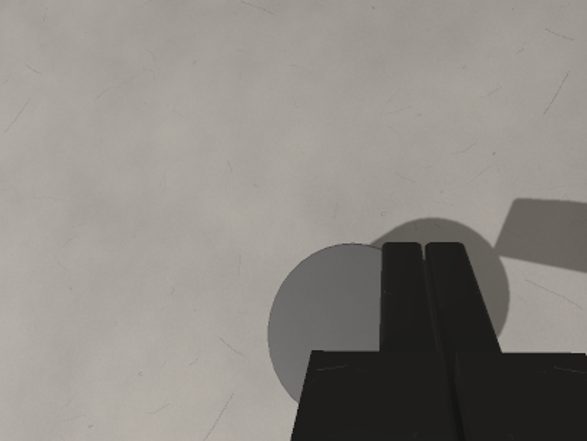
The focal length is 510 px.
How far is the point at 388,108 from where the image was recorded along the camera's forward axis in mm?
200

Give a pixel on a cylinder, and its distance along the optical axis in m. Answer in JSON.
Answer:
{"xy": [325, 310], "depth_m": 0.162}

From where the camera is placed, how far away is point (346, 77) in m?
0.210

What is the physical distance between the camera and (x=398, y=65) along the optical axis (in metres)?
0.202

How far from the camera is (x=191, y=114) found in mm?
233

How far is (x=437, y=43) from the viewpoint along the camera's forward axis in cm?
19.8

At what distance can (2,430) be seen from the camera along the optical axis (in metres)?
0.234

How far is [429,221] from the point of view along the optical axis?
0.186 m

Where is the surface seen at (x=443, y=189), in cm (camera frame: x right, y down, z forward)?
(5.7, -1.2, 18.6)

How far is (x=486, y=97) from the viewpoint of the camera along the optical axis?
0.187 m

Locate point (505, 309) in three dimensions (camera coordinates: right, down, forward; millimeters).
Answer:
(74, 31, 171)
